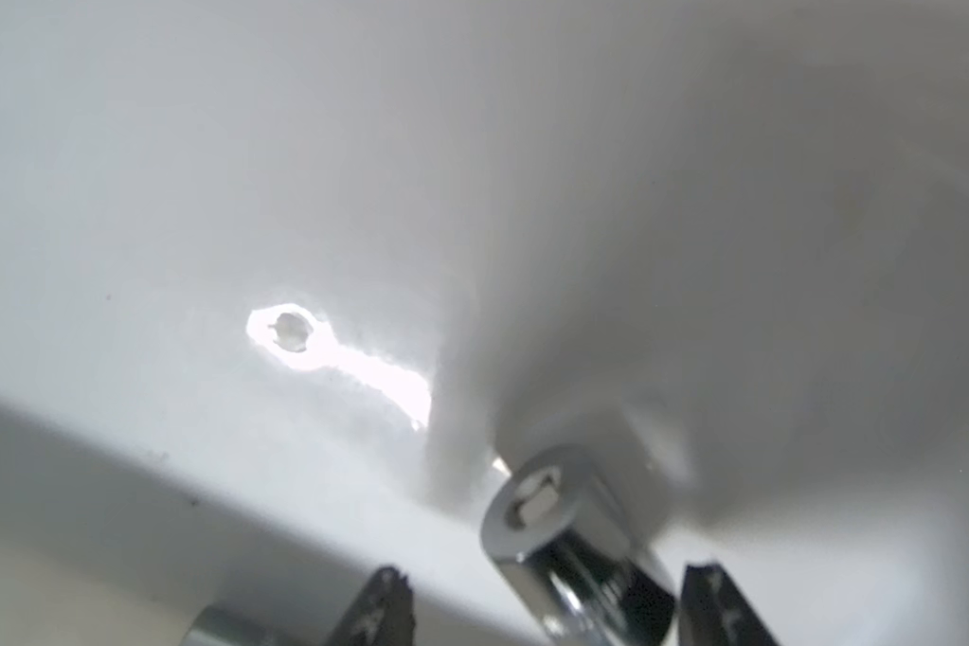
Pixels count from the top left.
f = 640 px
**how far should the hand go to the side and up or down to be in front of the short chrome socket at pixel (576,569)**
Approximately 0.3 inches to the right and 0.2 inches up.

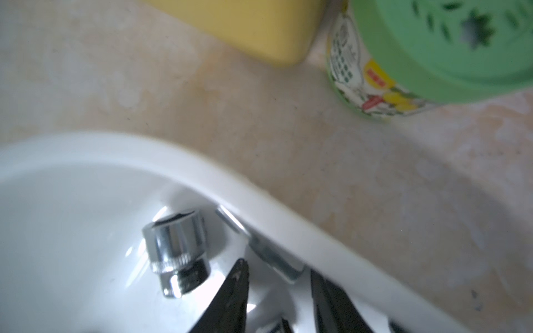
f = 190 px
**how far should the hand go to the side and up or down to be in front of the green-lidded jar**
Approximately 1.7 inches to the right and 3.6 inches up.

